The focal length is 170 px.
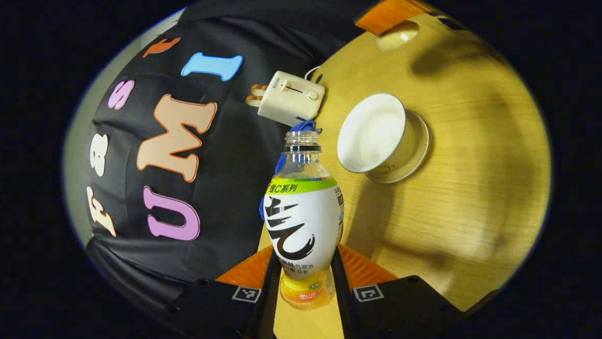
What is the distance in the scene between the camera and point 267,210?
0.10m

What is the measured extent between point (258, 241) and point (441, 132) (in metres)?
0.78

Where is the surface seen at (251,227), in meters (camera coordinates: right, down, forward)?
(-0.222, 0.287, 0.665)

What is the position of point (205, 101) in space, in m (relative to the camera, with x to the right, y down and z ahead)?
(-0.404, -0.328, 0.554)

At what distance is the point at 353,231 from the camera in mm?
171

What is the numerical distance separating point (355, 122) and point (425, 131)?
0.07 metres

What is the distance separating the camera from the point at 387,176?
137 millimetres

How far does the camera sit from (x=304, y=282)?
0.10 m

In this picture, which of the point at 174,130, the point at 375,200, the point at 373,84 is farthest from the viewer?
the point at 174,130

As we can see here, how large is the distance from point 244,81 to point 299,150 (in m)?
0.69

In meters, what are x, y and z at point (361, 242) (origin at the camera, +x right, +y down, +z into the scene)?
(0.065, 0.088, 0.152)

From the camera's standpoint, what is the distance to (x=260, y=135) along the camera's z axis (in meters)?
0.67

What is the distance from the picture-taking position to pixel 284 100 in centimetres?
38.4

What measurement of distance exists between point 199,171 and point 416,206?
684 millimetres

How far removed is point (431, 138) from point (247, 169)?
2.090 ft

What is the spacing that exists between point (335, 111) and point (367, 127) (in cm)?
22.1

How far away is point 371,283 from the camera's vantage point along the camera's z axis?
6.4 centimetres

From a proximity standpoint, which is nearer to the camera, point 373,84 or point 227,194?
point 373,84

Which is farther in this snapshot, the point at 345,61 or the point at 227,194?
the point at 227,194

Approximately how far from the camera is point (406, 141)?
0.346ft

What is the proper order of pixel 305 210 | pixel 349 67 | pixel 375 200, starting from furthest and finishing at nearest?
pixel 349 67 > pixel 375 200 > pixel 305 210

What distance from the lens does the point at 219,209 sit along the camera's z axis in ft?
2.01

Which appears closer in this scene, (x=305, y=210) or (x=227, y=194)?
(x=305, y=210)
